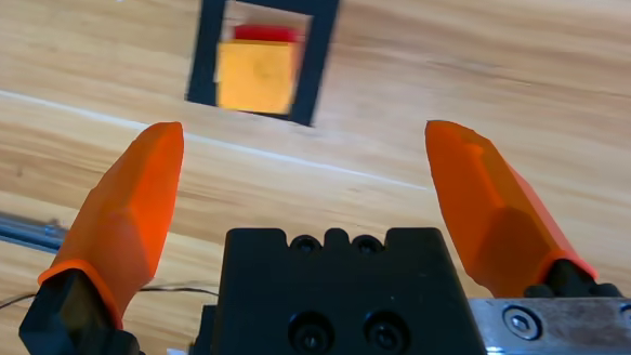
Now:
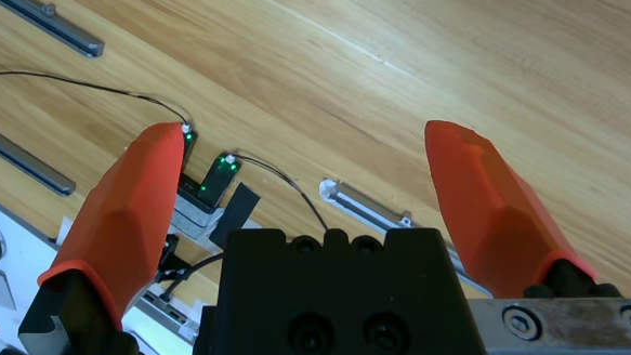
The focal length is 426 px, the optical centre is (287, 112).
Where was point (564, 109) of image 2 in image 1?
[602, 187]
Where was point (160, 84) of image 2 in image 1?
[199, 271]
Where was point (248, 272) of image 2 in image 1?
on the gripper
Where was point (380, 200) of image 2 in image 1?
hidden
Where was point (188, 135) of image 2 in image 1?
hidden
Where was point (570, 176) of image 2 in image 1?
[627, 243]
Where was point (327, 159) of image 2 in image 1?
hidden
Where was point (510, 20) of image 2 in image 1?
[534, 125]
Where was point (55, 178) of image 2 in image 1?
out of view
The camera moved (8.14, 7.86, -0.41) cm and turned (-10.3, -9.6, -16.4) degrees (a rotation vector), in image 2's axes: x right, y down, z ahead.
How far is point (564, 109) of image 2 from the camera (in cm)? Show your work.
Match in image 1: (602, 187)
Lens distortion: small
Without the rotation = (602, 187) rotated by (10.3, 9.6, 16.4) degrees = (684, 221)
Shift in x = 684 - 564 = 120 px
Pixels from centre = 684 - 287 = 397 px
Depth = (focal length * move right - pixels from centre * move ahead) / shift = (426 * 8.14 - 397 * (-0.41)) / 120 = (3467.64 - (-162.77)) / 120 = 3630.41 / 120 = 30.3 cm
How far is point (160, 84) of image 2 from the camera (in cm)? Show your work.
Match in image 1: (199, 271)
Lens distortion: small
Without the rotation = (199, 271) rotated by (10.3, 9.6, 16.4) degrees = (245, 167)
Shift in x = 245 - 160 = 85 px
Pixels from centre = 245 - 287 = -42 px
Depth = (focal length * move right - pixels from centre * move ahead) / shift = (426 * 8.14 - (-42) * (-0.41)) / 85 = (3467.64 - 17.22) / 85 = 3450.42 / 85 = 40.6 cm
